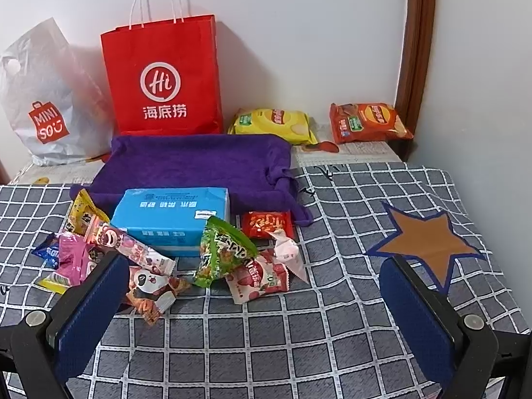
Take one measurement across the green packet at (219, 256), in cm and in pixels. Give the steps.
True span ≈ 5.6 cm
Endpoints: (203, 231), (229, 272)
Apparent span = sqrt((229 - 203)^2 + (272 - 231)^2) = 49 px
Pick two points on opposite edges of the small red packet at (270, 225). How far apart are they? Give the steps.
True span ≈ 7.2 cm
Endpoints: (241, 225), (292, 225)
Apparent span = 292 - 241 = 51 px
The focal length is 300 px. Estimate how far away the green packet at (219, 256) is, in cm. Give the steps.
Distance = focal length * true span / apparent span = 300 * 5.6 / 49 = 34.3 cm
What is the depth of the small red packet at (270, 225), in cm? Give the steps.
Distance = focal length * true span / apparent span = 300 * 7.2 / 51 = 42.4 cm
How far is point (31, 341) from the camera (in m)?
0.05
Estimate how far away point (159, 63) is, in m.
0.54
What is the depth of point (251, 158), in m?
0.58
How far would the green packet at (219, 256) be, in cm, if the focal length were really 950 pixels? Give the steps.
Distance = focal length * true span / apparent span = 950 * 5.6 / 49 = 108.6 cm
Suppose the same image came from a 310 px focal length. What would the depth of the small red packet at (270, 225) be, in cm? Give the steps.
Distance = focal length * true span / apparent span = 310 * 7.2 / 51 = 43.8 cm
